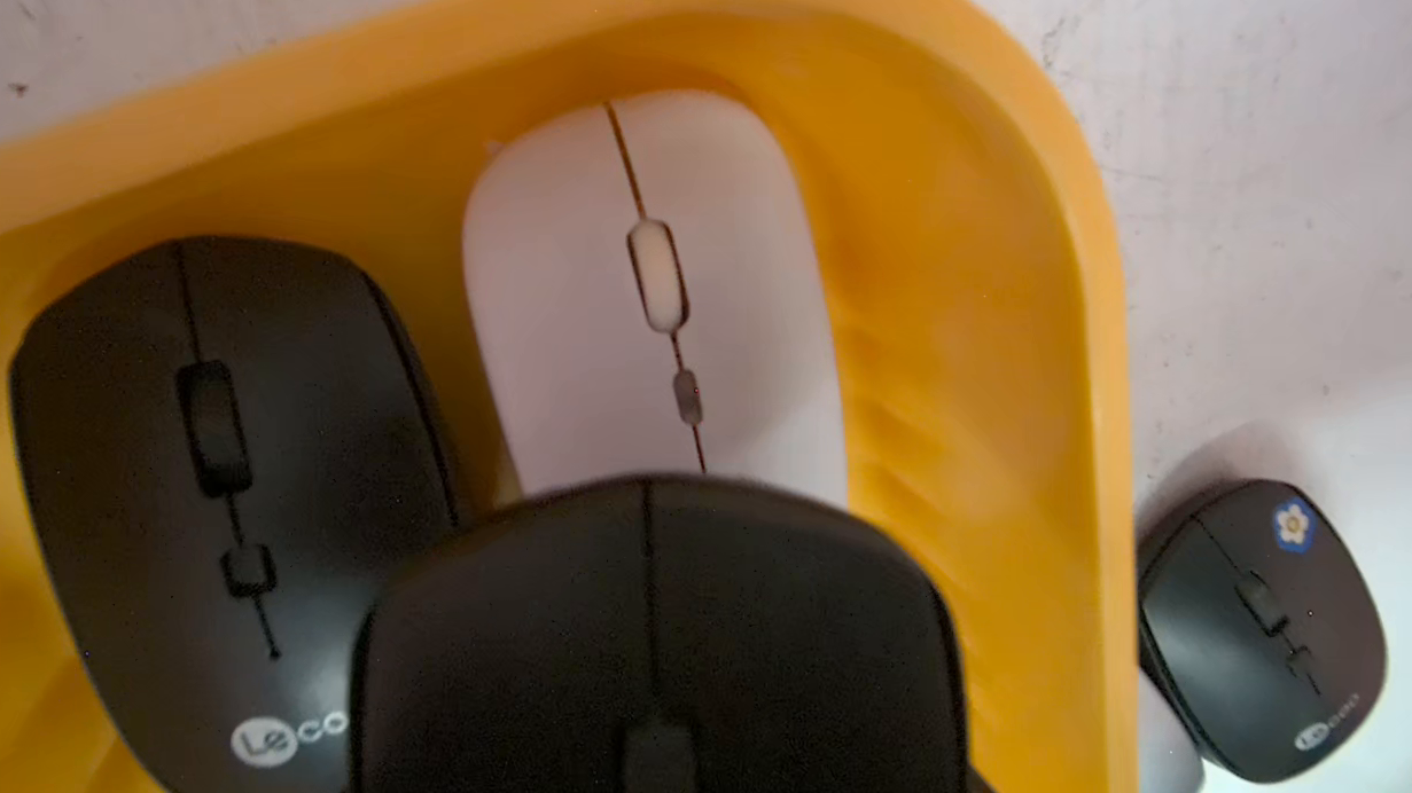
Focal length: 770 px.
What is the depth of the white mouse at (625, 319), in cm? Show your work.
True span: about 5.4 cm
Endpoints: (479, 344), (821, 287)
Span in the image = sqrt((821 - 479)^2 + (344 - 287)^2) = 347 px
Depth = focal length * true span / span in the image = 770 * 5.4 / 347 = 12.0 cm
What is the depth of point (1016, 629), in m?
0.130
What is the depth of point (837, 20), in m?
0.070
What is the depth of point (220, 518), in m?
0.107
